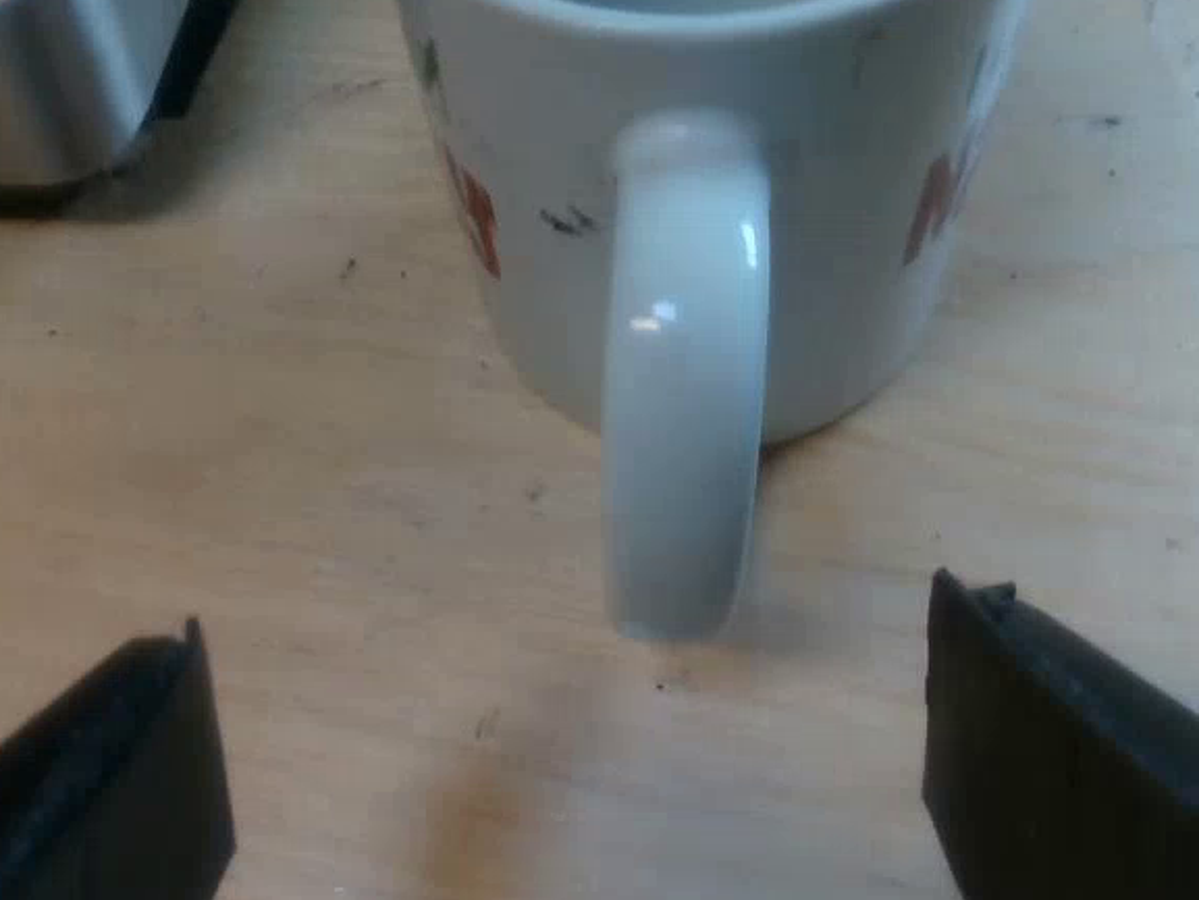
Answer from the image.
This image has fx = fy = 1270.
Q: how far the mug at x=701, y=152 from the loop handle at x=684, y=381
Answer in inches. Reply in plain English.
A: The direct distance between the mug at x=701, y=152 and the loop handle at x=684, y=381 works out to 1.0 in.
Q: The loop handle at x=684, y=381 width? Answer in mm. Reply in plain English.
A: To grasp the loop handle at x=684, y=381, the gripper must open about 17 mm.
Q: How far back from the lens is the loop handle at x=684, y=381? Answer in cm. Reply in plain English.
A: Along the camera's viewing axis, the loop handle at x=684, y=381 is 12.8 cm out.
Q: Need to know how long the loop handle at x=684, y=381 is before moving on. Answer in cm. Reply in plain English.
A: The actual length of the loop handle at x=684, y=381 is close to 6.0 cm.
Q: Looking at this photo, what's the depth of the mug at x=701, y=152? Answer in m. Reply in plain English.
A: In camera coordinates, the mug at x=701, y=152 has a depth of 0.134 m.
